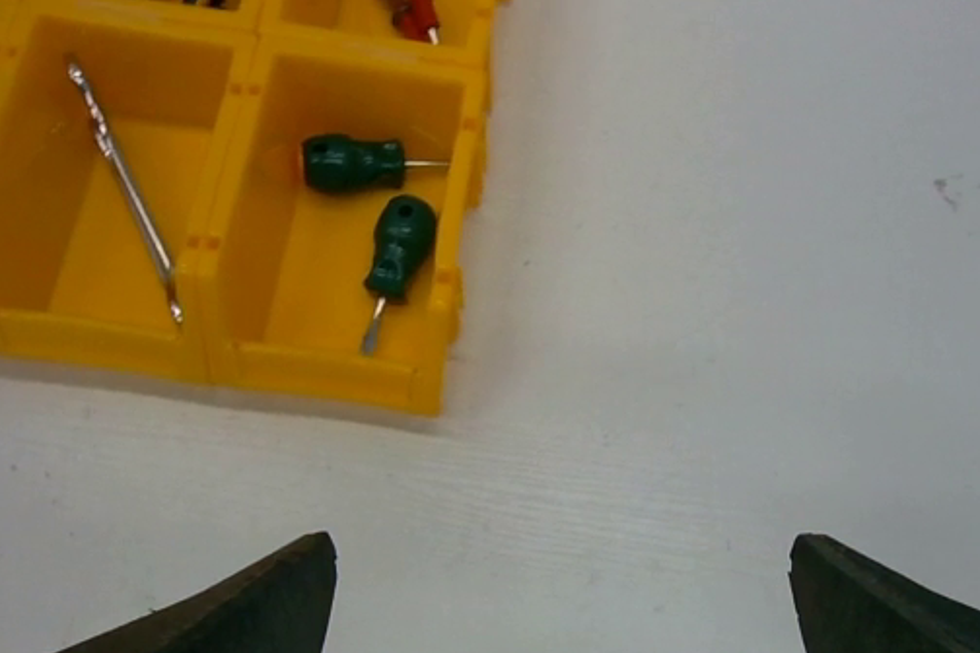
[request] Give me the fingertip distance to the bright yellow plastic tray near (234,197). Use mm. Just the number.
[reply] 306
[request] Tell me how far the end effector's fingertips are from the green-handled screwdriver near (407,230). Use mm. Just the number.
[reply] 320
